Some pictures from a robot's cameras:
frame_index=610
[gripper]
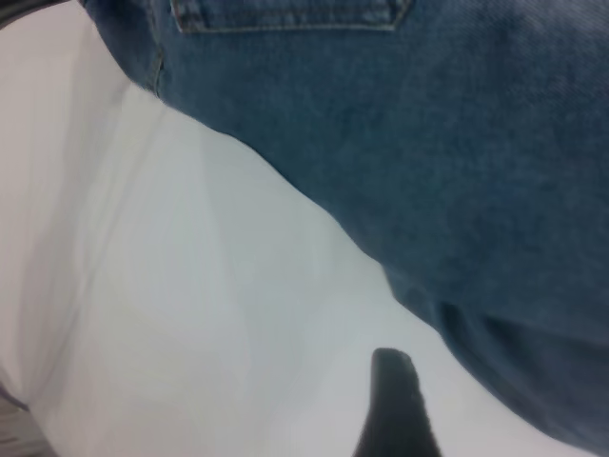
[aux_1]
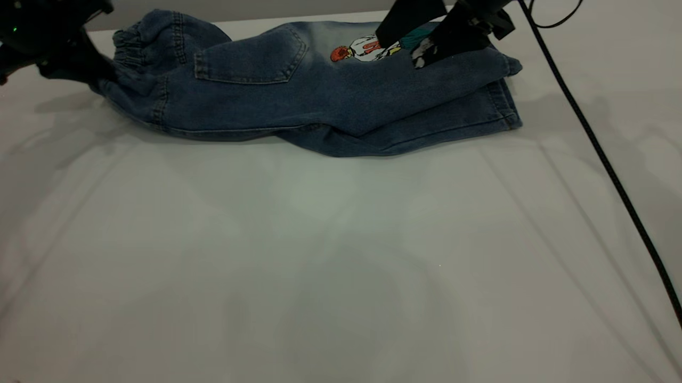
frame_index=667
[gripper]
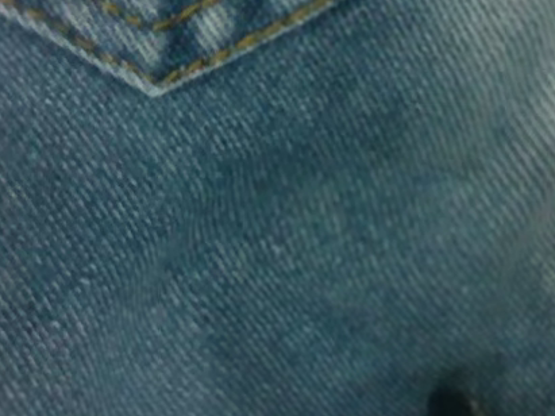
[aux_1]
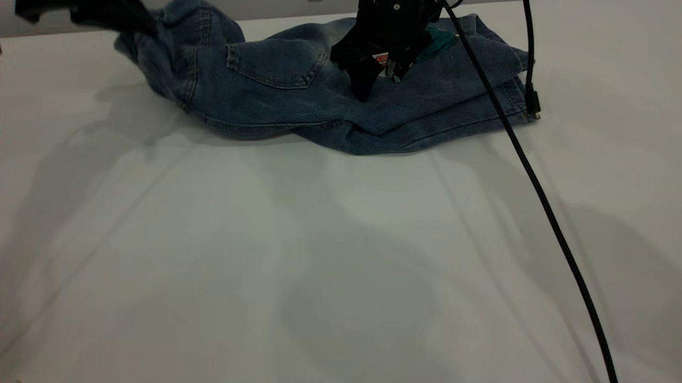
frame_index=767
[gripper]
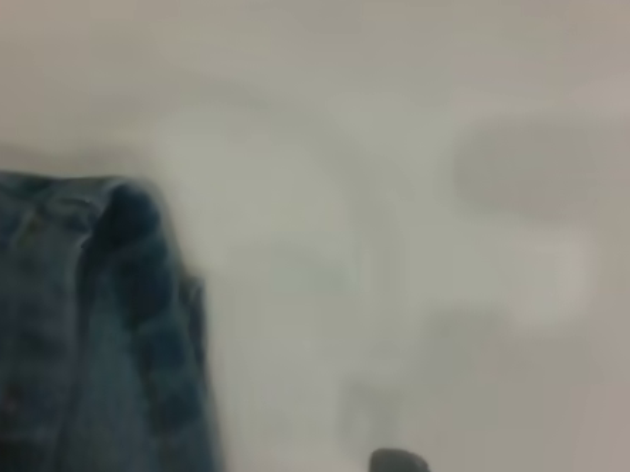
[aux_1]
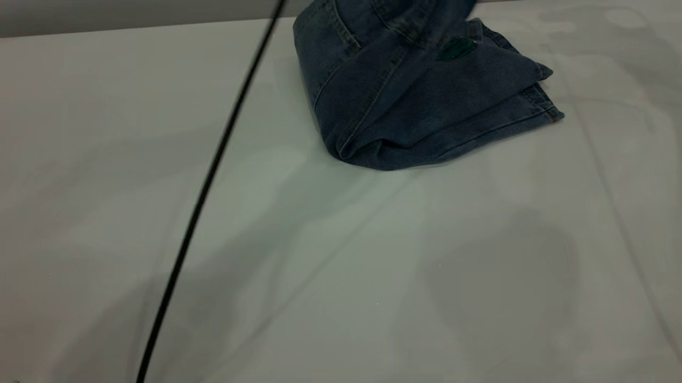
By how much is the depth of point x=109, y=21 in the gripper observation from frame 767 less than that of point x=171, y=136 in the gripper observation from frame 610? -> 103 mm
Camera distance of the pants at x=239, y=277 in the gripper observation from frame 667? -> Approximately 122 mm
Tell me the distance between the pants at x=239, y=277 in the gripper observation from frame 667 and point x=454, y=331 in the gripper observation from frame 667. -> Approximately 33 mm
